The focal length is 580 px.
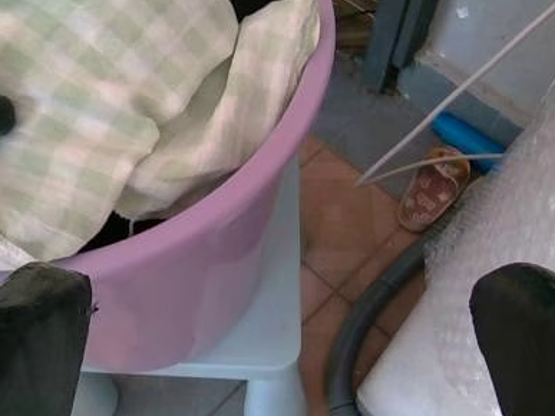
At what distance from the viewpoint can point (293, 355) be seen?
550mm

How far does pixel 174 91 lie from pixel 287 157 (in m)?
0.065

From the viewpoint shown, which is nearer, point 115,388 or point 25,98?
point 25,98

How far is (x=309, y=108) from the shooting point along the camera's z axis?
0.307 meters

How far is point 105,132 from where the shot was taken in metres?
0.266

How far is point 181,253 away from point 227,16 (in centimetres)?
12.8

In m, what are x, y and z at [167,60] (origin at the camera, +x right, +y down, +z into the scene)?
(-0.054, -0.071, 0.285)

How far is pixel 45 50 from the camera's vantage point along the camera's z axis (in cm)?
26.1

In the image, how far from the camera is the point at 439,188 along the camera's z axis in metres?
0.956

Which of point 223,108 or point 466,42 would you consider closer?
point 223,108

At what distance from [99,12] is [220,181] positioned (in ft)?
0.318

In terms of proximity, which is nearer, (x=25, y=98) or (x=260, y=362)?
(x=25, y=98)

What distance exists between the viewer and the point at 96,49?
268 mm

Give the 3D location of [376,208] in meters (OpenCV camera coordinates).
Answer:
(0.158, 0.002, 0.961)

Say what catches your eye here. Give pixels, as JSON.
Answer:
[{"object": "basin", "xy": [211, 257]}]

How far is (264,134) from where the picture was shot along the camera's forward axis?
30.6 centimetres

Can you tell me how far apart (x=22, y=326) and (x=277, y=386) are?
611 mm

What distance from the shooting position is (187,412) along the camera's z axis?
800 mm
